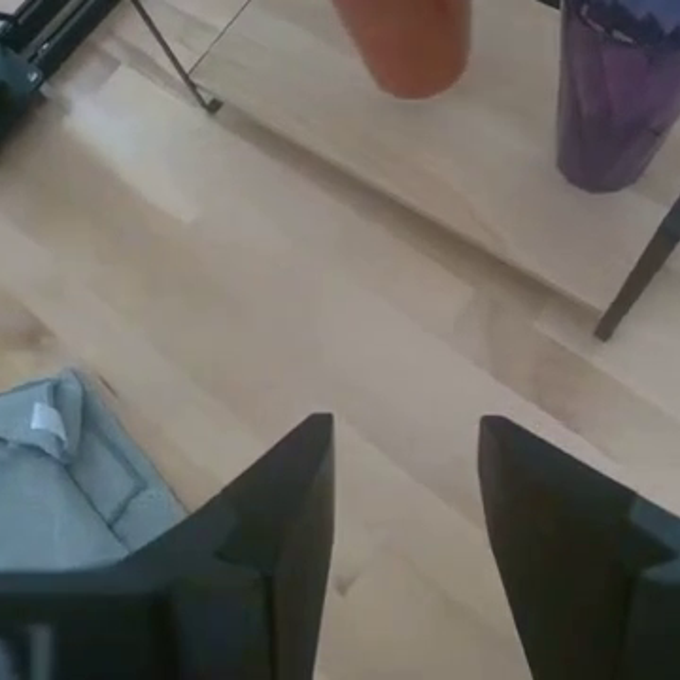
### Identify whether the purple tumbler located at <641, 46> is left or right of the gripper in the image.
Right, judging by the image.

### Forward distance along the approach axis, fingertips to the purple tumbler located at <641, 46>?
211 mm.

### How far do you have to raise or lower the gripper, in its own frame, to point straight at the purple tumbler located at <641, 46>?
The gripper should go 85 mm up.

